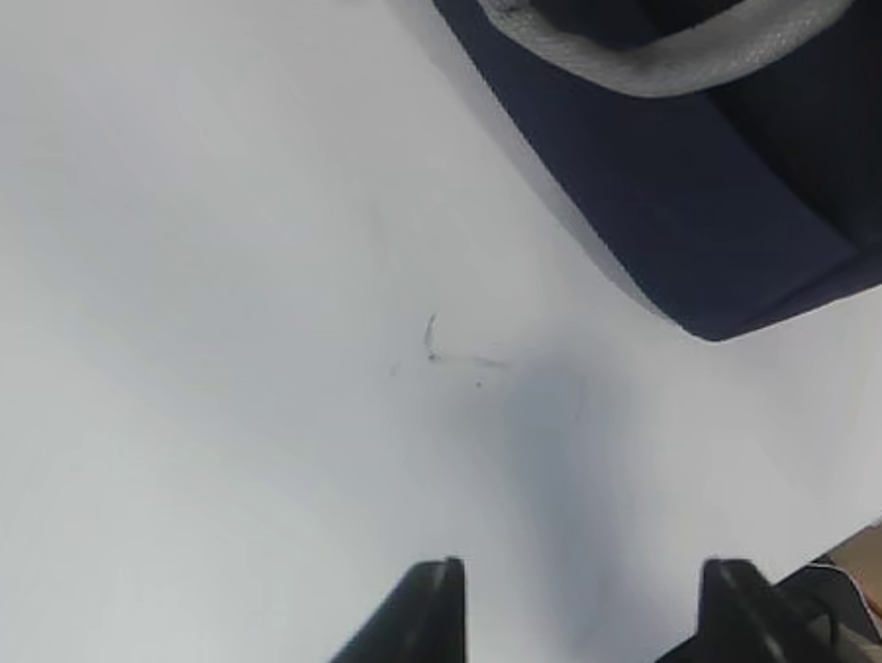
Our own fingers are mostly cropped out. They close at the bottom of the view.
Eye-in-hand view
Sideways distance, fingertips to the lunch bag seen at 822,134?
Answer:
Estimate: 2.4 in to the right.
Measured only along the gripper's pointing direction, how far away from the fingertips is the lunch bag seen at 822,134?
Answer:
Close to 6.1 in.
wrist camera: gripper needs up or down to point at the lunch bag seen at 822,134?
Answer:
That's a move up.
